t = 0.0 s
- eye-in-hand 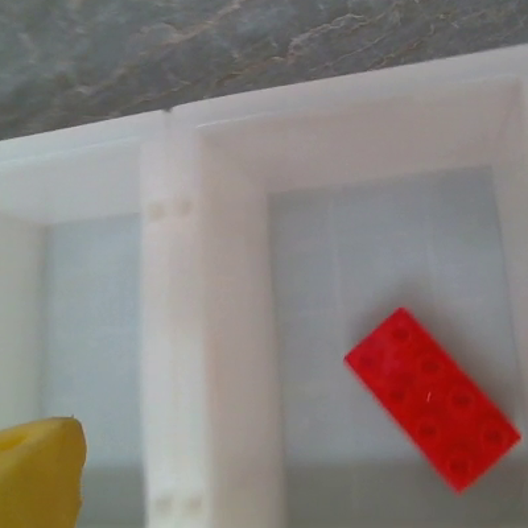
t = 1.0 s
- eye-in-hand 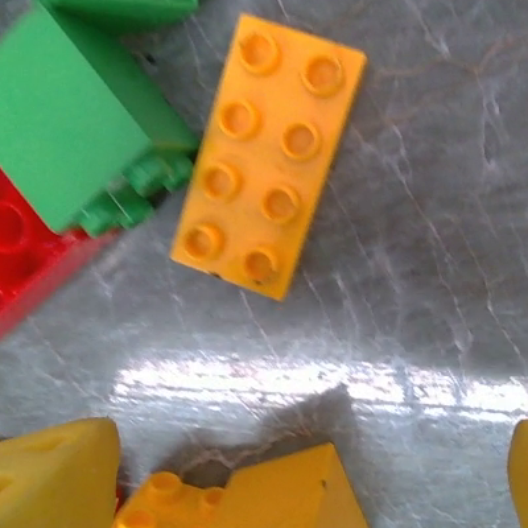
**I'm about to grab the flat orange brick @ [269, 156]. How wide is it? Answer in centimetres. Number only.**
3.2

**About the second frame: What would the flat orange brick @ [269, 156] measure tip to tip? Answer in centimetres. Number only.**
6.3

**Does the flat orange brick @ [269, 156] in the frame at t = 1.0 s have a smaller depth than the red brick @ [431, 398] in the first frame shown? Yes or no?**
Yes.

